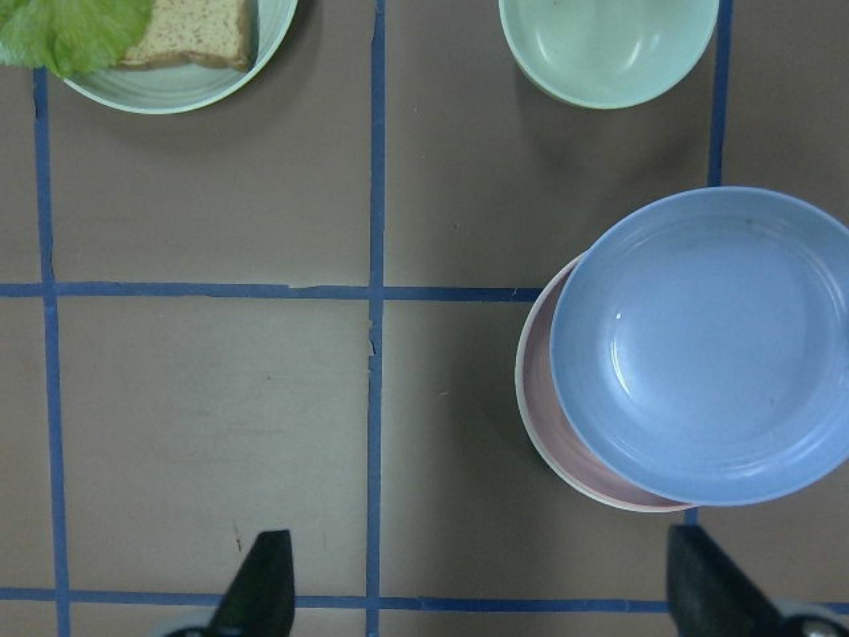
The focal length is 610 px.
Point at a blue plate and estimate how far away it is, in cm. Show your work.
Pixel: (699, 328)
Edges: (699, 190), (699, 503)
Apparent size = 503 − 190 = 313 px
Actual size ≈ 18.9 cm
Depth = focal length × actual size ÷ apparent size = 610 × 18.9 ÷ 313 = 36.8 cm
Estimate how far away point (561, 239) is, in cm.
44.5
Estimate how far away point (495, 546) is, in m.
0.469
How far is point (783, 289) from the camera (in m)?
0.378
